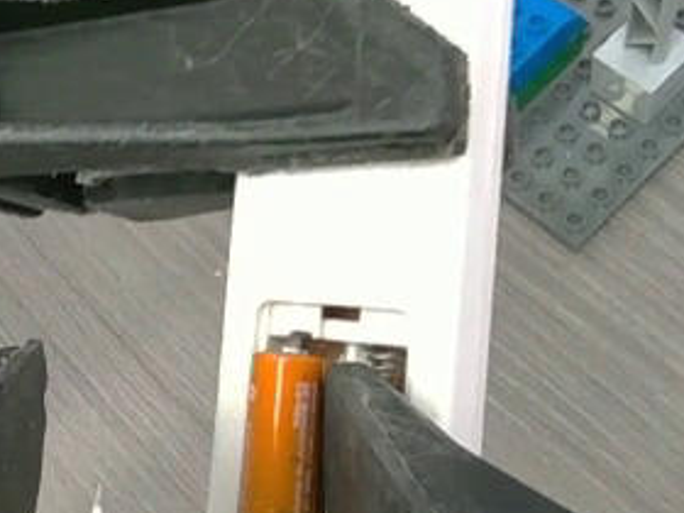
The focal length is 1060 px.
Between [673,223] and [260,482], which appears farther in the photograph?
[673,223]

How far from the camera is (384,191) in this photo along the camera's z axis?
14.8cm

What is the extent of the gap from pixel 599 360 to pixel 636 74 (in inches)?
4.86

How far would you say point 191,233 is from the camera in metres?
0.52

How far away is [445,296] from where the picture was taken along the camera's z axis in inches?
5.66

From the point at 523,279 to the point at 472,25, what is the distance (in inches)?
13.55

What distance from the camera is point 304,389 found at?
0.479 feet

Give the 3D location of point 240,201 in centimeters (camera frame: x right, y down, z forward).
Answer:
(-1.5, -0.8, 15.6)

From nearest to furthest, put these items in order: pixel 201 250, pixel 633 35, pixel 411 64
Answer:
pixel 411 64 → pixel 633 35 → pixel 201 250

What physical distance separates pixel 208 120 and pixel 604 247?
0.36 meters

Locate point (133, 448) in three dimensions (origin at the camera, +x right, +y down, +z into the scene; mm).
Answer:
(-97, 88, 477)

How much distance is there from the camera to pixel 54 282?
0.52 meters

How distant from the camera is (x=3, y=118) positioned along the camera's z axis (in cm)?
15.9

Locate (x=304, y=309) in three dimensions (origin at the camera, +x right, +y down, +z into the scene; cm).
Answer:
(-0.6, 0.7, 15.1)

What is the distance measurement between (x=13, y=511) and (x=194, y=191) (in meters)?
0.08

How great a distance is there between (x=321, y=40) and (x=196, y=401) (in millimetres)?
357

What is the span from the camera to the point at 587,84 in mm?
507

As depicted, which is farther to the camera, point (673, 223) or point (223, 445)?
point (673, 223)

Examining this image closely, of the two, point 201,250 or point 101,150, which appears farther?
point 201,250

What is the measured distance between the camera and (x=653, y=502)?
0.44 metres

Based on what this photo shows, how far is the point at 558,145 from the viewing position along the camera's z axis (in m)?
0.50

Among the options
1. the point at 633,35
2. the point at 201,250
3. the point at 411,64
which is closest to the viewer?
the point at 411,64

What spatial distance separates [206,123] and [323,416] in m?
0.04
